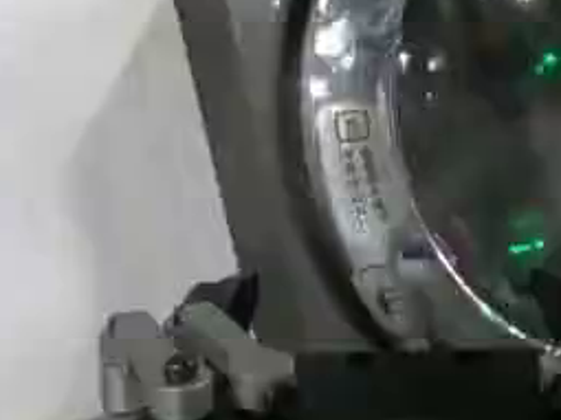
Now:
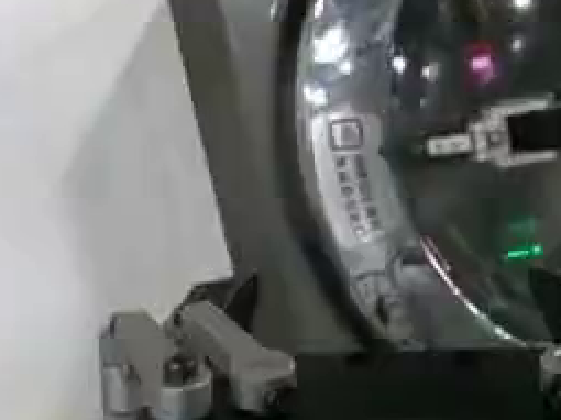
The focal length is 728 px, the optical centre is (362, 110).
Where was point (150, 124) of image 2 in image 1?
[153, 118]
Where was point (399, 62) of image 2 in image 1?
[404, 55]
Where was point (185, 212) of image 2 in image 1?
[188, 206]
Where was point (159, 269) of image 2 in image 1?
[163, 264]
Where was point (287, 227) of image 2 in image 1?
[291, 221]
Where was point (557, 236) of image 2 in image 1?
[560, 233]
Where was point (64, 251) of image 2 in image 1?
[67, 246]
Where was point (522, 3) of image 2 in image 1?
out of view
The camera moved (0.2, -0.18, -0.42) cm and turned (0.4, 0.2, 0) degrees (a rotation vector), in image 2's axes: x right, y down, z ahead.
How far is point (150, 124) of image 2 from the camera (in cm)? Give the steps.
Same point in image 1: (153, 118)
Lens distortion: small
Corrected for the turn = (153, 118) rotated by (-0.4, -0.2, 0) degrees = (150, 123)
Parallax in y = 123 - 124 = -1 px, too small to triangulate
Depth: about 128.4 cm
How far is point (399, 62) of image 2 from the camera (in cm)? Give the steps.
Same point in image 1: (404, 55)
Lens distortion: small
Corrected for the turn = (404, 55) rotated by (-0.4, -0.2, 0) degrees = (401, 60)
Parallax in x = 401 - 399 = 2 px, too small to triangulate
Depth: about 59.0 cm
